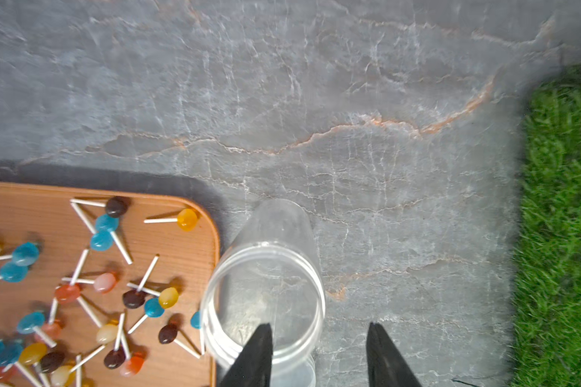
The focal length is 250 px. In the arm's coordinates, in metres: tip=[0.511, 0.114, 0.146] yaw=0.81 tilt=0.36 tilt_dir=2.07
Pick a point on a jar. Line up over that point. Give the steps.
Jar: pixel (263, 274)
Going straight down, the gripper lands at: (302, 241)
Gap right in the picture ≈ -0.033 m
Gap up in the picture ≈ -0.029 m
Picture right, in the arm's axes = (cos(yaw), sin(yaw)) = (cos(0.81), sin(0.81)) = (0.689, 0.724)
Picture up, in the arm's axes = (-sin(yaw), cos(yaw)) = (-0.724, 0.689)
Move = gap right × picture right + gap up × picture up = -0.033 × (0.689, 0.724) + (-0.029) × (-0.724, 0.689) = (-0.002, -0.044) m
Goal = tip + move = (0.511, 0.114) + (-0.002, -0.044) = (0.509, 0.070) m
Distance to move = √((-0.002)² + (-0.044)²) = 0.044 m
Lined up already (within 0.02 m)? 0.044 ≥ 0.02, so no
